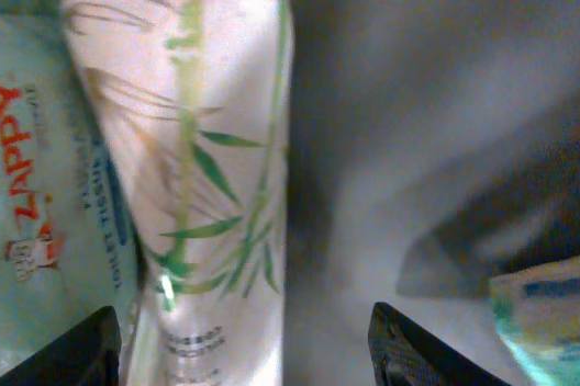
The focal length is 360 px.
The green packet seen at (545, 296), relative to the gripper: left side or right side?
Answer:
right
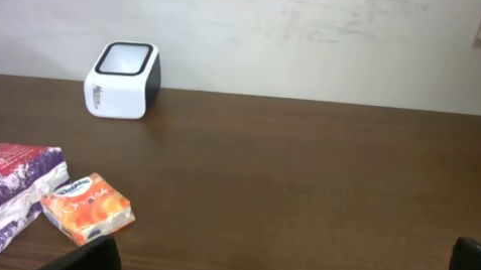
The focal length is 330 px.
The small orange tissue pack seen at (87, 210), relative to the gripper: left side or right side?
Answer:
left
